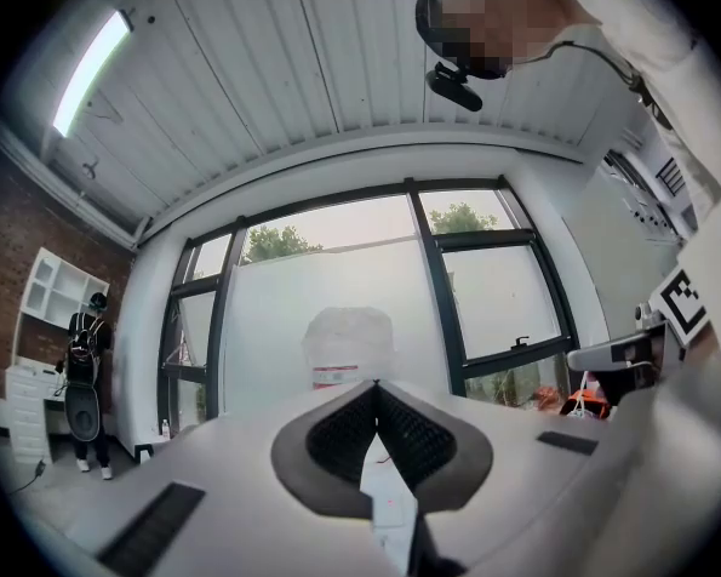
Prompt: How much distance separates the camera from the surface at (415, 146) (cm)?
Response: Roughly 119.1 centimeters from the viewpoint.

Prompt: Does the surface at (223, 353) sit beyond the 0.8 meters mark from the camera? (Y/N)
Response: Y

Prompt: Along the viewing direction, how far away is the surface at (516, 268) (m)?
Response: Close to 1.012 meters.

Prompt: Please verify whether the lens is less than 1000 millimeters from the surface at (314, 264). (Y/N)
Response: N

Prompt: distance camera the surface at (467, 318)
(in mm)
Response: It's about 974 millimeters away.

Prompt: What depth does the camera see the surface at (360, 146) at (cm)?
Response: The camera is 120.8 centimeters from the surface at (360, 146).

